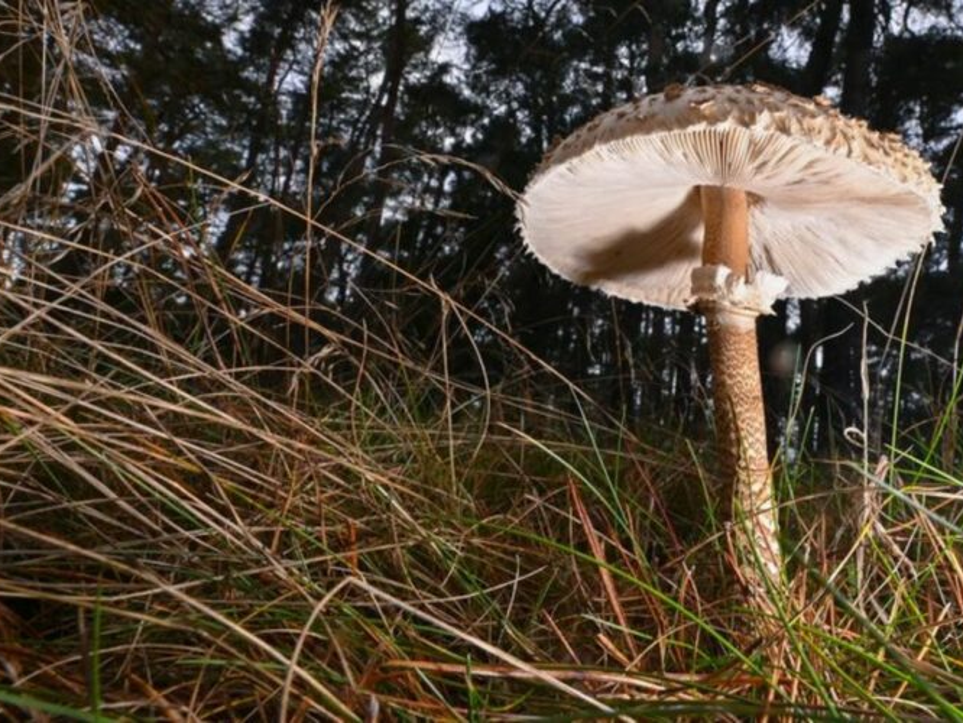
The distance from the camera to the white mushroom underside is 15.2 inches.
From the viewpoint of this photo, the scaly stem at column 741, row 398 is 12.8 inches away.
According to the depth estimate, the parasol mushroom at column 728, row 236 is 13.5 inches from the camera.
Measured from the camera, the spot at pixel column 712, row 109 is 10.5 inches away.
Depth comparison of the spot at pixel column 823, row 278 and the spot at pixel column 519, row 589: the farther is the spot at pixel column 823, row 278.
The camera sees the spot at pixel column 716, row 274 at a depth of 13.0 inches.
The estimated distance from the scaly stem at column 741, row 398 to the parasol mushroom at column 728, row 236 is 2.7 inches.
